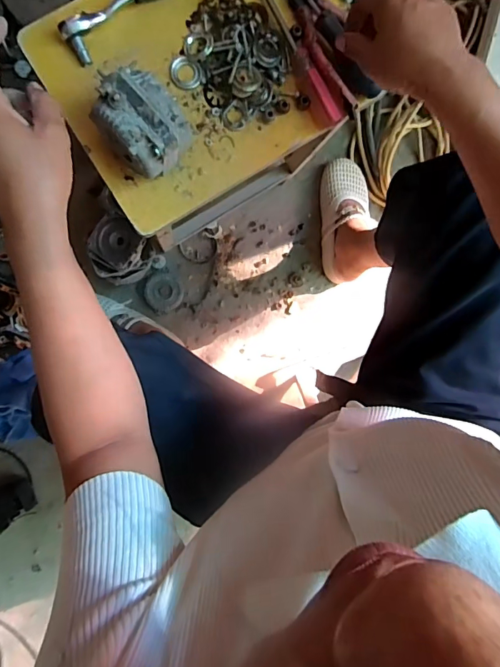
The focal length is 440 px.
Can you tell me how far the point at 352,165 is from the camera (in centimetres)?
91.4

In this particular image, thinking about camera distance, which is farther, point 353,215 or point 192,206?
point 353,215

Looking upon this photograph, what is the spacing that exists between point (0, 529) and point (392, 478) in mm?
859

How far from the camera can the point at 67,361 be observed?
358mm

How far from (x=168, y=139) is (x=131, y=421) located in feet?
0.843

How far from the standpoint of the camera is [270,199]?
0.924 metres

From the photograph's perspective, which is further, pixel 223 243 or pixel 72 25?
pixel 223 243

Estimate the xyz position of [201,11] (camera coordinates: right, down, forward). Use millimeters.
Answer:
(-51, -339, 460)

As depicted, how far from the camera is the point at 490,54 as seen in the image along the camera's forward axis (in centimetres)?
89.9

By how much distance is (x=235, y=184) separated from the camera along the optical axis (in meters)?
0.490

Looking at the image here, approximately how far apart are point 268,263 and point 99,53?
1.773 ft

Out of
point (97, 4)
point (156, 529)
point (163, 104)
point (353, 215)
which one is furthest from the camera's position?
point (353, 215)

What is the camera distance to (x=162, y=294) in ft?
2.912

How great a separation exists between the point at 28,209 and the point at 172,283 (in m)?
0.563

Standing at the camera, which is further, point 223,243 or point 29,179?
point 223,243

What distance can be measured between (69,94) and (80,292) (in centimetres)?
23.8

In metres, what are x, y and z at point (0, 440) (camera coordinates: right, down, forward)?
(-0.500, 0.214, 0.876)

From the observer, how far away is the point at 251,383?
37.35 inches

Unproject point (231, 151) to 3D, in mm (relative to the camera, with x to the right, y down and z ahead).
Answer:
(-21, -202, 483)

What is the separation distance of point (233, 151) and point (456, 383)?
0.373 meters

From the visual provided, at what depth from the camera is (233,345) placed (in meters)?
0.940

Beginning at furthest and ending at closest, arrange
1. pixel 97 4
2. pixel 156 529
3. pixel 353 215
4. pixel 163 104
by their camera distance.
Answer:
pixel 353 215
pixel 97 4
pixel 163 104
pixel 156 529

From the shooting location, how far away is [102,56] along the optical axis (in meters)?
0.452
